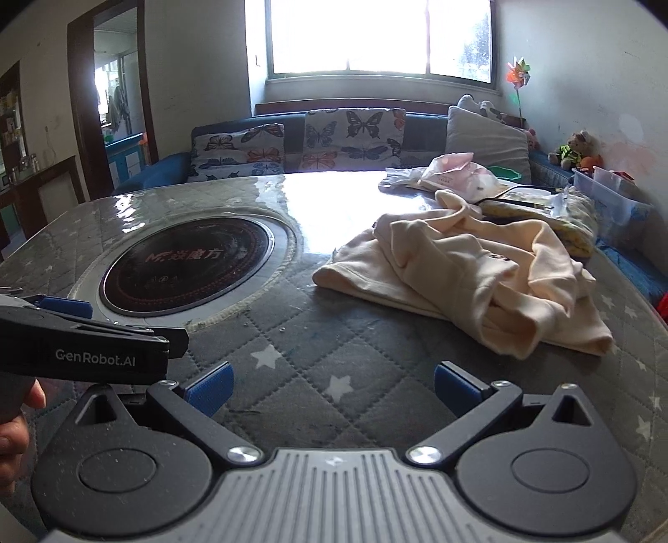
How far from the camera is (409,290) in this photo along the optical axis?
0.884 feet

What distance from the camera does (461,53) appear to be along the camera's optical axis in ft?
6.783

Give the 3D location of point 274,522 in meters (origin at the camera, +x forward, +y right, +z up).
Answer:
(0.038, -0.009, -0.037)

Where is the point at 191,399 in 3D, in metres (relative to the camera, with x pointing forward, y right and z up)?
(0.088, -0.046, -0.036)

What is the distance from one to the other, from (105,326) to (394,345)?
0.626 ft

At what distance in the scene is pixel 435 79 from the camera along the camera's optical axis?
2.195 metres

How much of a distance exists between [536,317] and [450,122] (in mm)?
1929

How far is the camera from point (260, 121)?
1747mm

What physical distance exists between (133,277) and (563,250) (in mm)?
481

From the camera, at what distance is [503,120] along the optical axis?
1.745 meters

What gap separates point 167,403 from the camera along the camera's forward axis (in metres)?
0.072

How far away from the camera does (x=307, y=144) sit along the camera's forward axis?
1741mm

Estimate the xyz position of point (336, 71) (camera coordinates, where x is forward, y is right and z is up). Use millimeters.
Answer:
(2215, 19, 1877)

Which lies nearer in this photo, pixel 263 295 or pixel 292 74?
pixel 263 295

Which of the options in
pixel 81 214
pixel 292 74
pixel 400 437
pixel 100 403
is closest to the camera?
pixel 100 403

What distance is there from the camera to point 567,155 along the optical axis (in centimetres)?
135.3

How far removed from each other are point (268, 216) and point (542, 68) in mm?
2436

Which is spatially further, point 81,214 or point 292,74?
point 292,74

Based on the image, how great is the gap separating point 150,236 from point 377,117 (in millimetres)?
1648

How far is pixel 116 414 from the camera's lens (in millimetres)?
61

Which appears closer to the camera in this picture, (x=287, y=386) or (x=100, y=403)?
(x=100, y=403)

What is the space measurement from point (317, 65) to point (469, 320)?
2.839m

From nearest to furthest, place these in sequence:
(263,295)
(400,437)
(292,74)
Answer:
1. (400,437)
2. (263,295)
3. (292,74)
